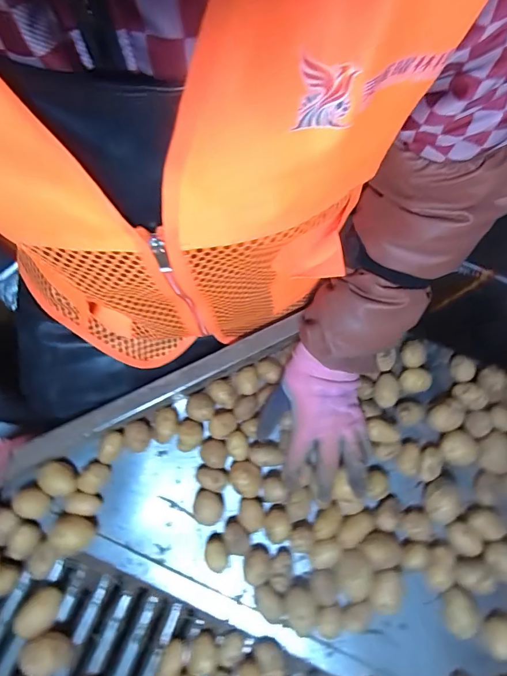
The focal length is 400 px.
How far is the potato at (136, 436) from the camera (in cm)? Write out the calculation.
Edge pixels: (137, 420), (137, 452)
True span ≈ 4.2 cm
Span in pixels = 452 − 420 = 32 px
Depth = focal length × true span ÷ span in pixels = 400 × 4.2 ÷ 32 = 52.5 cm
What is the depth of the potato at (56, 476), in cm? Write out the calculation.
Edge pixels: (36, 479), (76, 479)
True span ≈ 5.0 cm
Span in pixels = 76 − 36 = 40 px
Depth = focal length × true span ÷ span in pixels = 400 × 5.0 ÷ 40 = 50.0 cm
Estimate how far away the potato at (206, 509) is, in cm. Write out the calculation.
Edge pixels: (207, 490), (207, 526)
True span ≈ 4.5 cm
Span in pixels = 526 − 490 = 36 px
Depth = focal length × true span ÷ span in pixels = 400 × 4.5 ÷ 36 = 50.0 cm
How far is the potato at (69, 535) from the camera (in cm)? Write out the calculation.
Edge pixels: (48, 534), (95, 534)
True span ≈ 5.7 cm
Span in pixels = 95 − 48 = 47 px
Depth = focal length × true span ÷ span in pixels = 400 × 5.7 ÷ 47 = 48.5 cm
